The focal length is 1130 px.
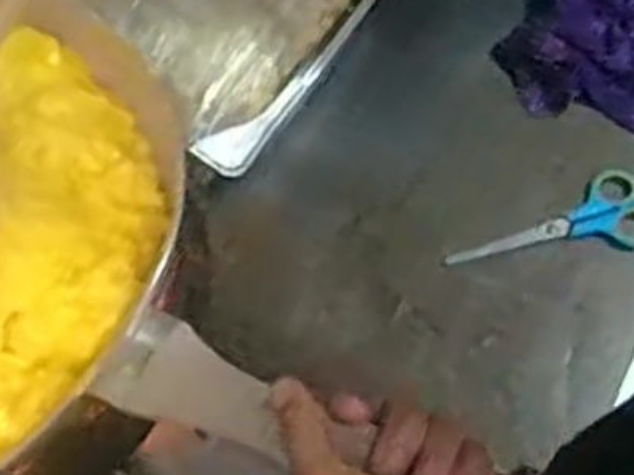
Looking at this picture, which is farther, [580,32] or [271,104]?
[580,32]

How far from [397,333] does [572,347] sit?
120 mm

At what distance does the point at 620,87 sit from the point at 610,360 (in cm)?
22.0

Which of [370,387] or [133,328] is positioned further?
[370,387]

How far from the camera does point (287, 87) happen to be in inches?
30.64

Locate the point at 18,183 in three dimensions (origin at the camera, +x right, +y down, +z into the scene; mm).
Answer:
(-147, -27, 561)

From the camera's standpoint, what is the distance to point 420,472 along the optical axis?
1.501ft

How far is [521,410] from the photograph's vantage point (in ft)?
2.480

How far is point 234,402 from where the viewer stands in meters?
0.518

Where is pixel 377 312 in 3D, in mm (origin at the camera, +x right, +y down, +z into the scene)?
(42, 52, 784)

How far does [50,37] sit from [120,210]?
0.127 meters

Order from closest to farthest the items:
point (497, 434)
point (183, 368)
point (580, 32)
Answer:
point (183, 368), point (497, 434), point (580, 32)

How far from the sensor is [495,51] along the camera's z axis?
0.860 meters

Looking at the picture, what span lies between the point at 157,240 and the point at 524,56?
0.384m

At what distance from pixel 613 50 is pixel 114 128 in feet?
1.388

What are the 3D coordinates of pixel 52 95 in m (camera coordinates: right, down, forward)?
(-0.143, -0.077, 0.610)

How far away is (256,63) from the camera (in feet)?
2.488

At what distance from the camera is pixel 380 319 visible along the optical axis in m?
0.782

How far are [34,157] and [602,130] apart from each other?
1.486 ft

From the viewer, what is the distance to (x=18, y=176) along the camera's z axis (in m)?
0.563

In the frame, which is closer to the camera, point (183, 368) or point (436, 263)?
point (183, 368)

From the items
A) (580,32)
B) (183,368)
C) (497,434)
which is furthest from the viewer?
(580,32)

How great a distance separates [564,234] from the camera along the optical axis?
0.810 m
